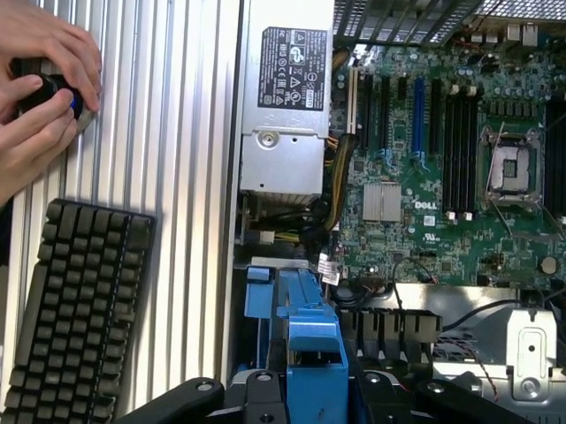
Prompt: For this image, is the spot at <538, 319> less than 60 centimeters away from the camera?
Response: yep

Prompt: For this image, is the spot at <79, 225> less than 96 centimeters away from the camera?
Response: yep

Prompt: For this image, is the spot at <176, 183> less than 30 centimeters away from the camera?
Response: nope

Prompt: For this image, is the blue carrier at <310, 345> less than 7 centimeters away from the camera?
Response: nope

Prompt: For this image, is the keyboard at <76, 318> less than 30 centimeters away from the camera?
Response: nope

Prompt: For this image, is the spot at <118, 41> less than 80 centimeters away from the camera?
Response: yep

